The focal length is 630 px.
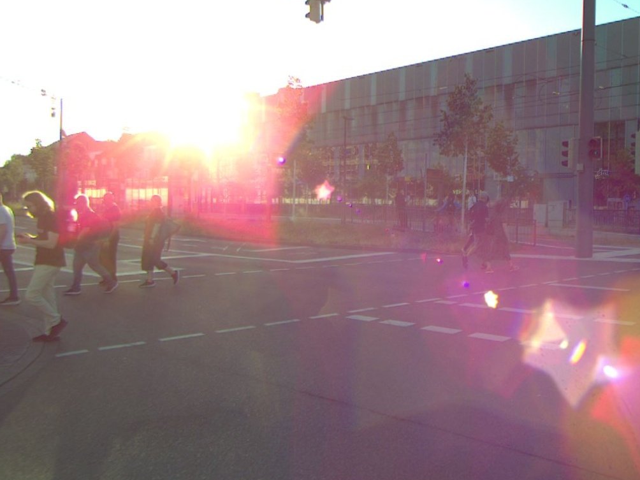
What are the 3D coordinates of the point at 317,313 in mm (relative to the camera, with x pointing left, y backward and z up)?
(22, -8926, -981)

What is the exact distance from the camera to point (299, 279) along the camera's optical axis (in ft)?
41.7

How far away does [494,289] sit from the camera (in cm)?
1087

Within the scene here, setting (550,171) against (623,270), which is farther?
(550,171)

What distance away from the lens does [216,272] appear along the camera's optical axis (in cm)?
1418

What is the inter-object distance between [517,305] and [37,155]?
58473 mm

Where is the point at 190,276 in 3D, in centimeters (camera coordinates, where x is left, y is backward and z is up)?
(268, -1353, -72)

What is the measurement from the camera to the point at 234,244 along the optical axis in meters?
22.6

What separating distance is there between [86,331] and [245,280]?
4835 millimetres

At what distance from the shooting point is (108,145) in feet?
145

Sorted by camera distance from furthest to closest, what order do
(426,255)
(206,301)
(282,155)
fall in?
(282,155) > (426,255) > (206,301)

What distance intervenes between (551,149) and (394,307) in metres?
53.7

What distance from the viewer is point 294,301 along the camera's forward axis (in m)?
10.1

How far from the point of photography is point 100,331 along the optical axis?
320 inches

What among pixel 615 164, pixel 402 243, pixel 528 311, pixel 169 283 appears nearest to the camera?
pixel 528 311

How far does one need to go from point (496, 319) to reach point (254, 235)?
18181mm

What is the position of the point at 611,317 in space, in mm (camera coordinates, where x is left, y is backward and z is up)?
(-3850, -8096, -981)

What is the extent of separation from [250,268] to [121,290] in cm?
377

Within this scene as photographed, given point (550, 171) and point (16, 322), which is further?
point (550, 171)

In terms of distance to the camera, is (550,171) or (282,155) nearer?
(282,155)

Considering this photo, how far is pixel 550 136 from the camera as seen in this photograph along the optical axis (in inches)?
2276

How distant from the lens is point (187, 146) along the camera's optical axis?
36.0 m

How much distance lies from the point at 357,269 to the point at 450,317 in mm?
5976
